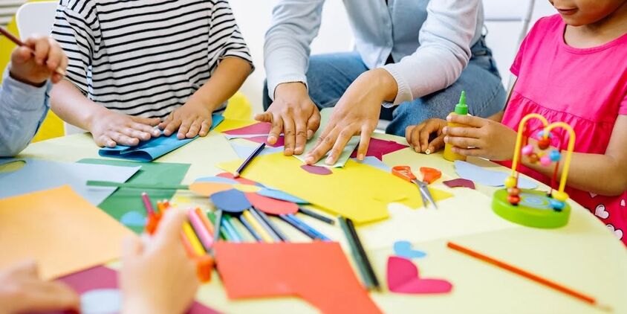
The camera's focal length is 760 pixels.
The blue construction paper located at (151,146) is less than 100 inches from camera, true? yes
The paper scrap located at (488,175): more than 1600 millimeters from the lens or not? no
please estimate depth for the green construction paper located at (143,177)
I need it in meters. ~1.186 meters
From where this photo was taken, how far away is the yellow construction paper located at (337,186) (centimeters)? ~117.4 centimeters
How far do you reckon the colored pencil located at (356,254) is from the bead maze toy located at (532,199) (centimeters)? ~30.6 centimeters
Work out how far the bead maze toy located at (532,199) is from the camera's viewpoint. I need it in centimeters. ~111.1 centimeters
